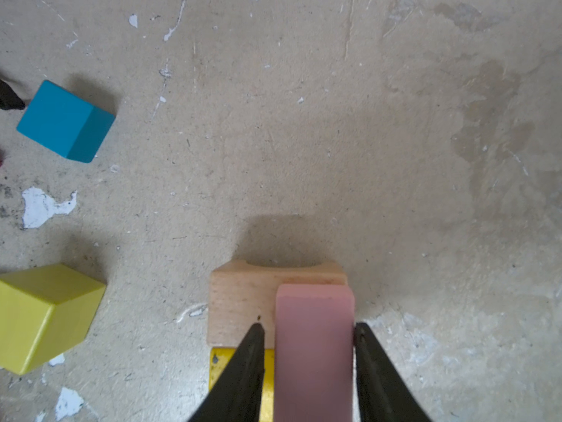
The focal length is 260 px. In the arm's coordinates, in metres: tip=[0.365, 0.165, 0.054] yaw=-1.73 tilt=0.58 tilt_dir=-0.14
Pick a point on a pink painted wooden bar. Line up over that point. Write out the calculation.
Pink painted wooden bar: at (313, 353)
Going straight down, the gripper lands at: (305, 340)
Offset right in the image ≈ 0.003 m
Offset up in the image ≈ -0.004 m
Image right, in the arm's axes = (cos(yaw), sin(yaw)) = (cos(-1.73), sin(-1.73)) = (-0.159, -0.987)
Image up, in the arm's axes = (-sin(yaw), cos(yaw)) = (0.987, -0.159)
Move = offset right × image right + offset up × image up = 0.003 × (-0.159, -0.987) + (-0.004) × (0.987, -0.159) = (-0.004, -0.002) m
Target = tip + move = (0.365, 0.165) + (-0.004, -0.002) = (0.361, 0.163) m
Length of the move = √((-0.004)² + (-0.002)²) = 0.004 m
Lined up before the move (within 0.02 m)? 0.004 < 0.02, so yes
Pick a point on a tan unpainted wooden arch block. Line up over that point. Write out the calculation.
Tan unpainted wooden arch block: at (240, 302)
Going straight down, the gripper lands at: (305, 340)
Offset right in the image ≈ -0.028 m
Offset up in the image ≈ 0.009 m
Image right, in the arm's axes = (cos(yaw), sin(yaw)) = (cos(-1.73), sin(-1.73)) = (-0.159, -0.987)
Image up, in the arm's axes = (-sin(yaw), cos(yaw)) = (0.987, -0.159)
Move = offset right × image right + offset up × image up = -0.028 × (-0.159, -0.987) + 0.009 × (0.987, -0.159) = (0.013, 0.026) m
Target = tip + move = (0.365, 0.165) + (0.013, 0.026) = (0.378, 0.191) m
Length of the move = √(0.013² + 0.026²) = 0.029 m
Lined up before the move (within 0.02 m)? 0.029 ≥ 0.02, so no
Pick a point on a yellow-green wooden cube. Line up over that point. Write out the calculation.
Yellow-green wooden cube: at (29, 318)
Going straight down, the gripper lands at: (305, 340)
Offset right in the image ≈ -0.116 m
Offset up in the image ≈ 0.004 m
Image right, in the arm's axes = (cos(yaw), sin(yaw)) = (cos(-1.73), sin(-1.73)) = (-0.159, -0.987)
Image up, in the arm's axes = (-sin(yaw), cos(yaw)) = (0.987, -0.159)
Move = offset right × image right + offset up × image up = -0.116 × (-0.159, -0.987) + 0.004 × (0.987, -0.159) = (0.022, 0.114) m
Target = tip + move = (0.365, 0.165) + (0.022, 0.114) = (0.387, 0.279) m
Length of the move = √(0.022² + 0.114²) = 0.116 m
Lined up before the move (within 0.02 m)? 0.116 ≥ 0.02, so no
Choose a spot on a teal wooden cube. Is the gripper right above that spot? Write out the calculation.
Teal wooden cube: at (64, 120)
Going straight down, the gripper lands at: (305, 340)
Offset right in the image ≈ -0.122 m
Offset up in the image ≈ 0.089 m
Image right, in the arm's axes = (cos(yaw), sin(yaw)) = (cos(-1.73), sin(-1.73)) = (-0.159, -0.987)
Image up, in the arm's axes = (-sin(yaw), cos(yaw)) = (0.987, -0.159)
Move = offset right × image right + offset up × image up = -0.122 × (-0.159, -0.987) + 0.089 × (0.987, -0.159) = (0.107, 0.106) m
Target = tip + move = (0.365, 0.165) + (0.107, 0.106) = (0.472, 0.271) m
Length of the move = √(0.107² + 0.106²) = 0.151 m
Lined up (within 0.02 m)? 0.151 ≥ 0.02, so no
